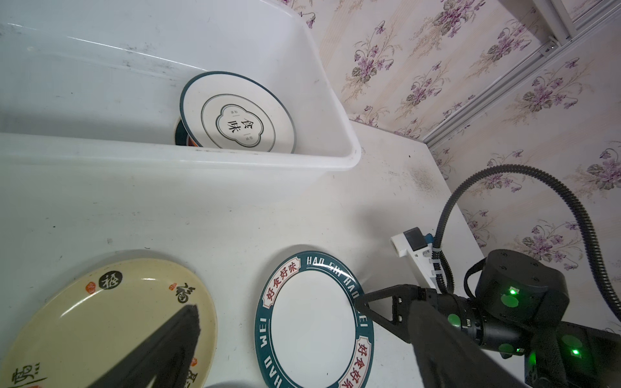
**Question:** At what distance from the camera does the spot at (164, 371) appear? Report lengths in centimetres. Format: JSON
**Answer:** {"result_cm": 7.4}

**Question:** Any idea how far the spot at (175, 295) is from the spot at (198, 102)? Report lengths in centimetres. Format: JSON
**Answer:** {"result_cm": 24.5}

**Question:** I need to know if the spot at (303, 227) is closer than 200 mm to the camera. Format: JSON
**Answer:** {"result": false}

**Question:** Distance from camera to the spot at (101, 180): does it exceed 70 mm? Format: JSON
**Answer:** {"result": true}

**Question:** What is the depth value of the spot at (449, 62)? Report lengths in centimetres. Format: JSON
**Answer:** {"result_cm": 58.0}

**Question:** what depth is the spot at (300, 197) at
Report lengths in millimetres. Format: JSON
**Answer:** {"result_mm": 391}

